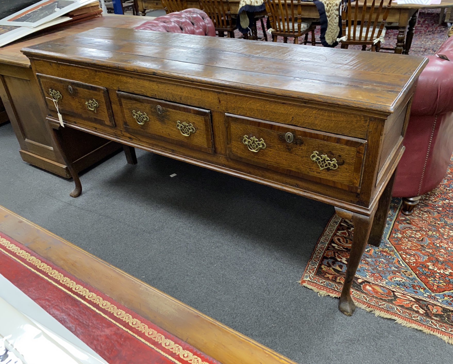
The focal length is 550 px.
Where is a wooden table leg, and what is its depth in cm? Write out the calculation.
Location: (354, 255)
Opposite edges: (346, 315), (359, 214)
Apparent span = √((359 - 346)² + (315 - 214)²) = 102 px
Physical span ≈ 40.2 cm
Depth = focal length · physical span / apparent span = 550 · 40.2 / 102 = 216.8 cm
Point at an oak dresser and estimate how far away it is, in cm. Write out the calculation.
Location: (242, 112)
Opposite edges: (24, 52), (402, 150)
Apparent span = √((402 - 24)² + (150 - 52)²) = 390 px
Physical span ≈ 155.9 cm
Depth = focal length · physical span / apparent span = 550 · 155.9 / 390 = 219.9 cm
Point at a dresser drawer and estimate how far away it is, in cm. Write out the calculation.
Location: (296, 151)
Opposite edges: (228, 134), (362, 166)
Apparent span = √((362 - 228)² + (166 - 134)²) = 138 px
Physical span ≈ 51.3 cm
Depth = focal length · physical span / apparent span = 550 · 51.3 / 138 = 204.5 cm
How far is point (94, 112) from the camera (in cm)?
261.2
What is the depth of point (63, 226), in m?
2.99
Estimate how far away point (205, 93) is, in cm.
214.4
